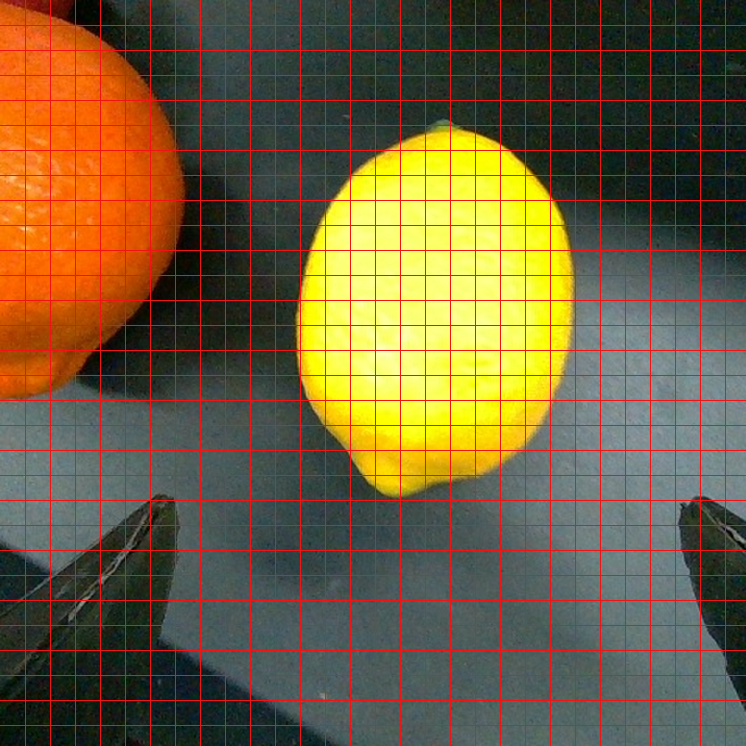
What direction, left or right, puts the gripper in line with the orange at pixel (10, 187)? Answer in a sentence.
That's left.
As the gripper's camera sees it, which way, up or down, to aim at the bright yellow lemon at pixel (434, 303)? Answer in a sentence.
Go up.
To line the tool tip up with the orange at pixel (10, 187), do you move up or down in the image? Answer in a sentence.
It's up.
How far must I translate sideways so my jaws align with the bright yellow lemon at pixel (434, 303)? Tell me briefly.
Best guess: 0.3 cm to the right.
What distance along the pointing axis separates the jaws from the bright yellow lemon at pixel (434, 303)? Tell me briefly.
About 2.6 cm along the axis.
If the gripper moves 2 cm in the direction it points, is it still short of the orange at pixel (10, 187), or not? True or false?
True
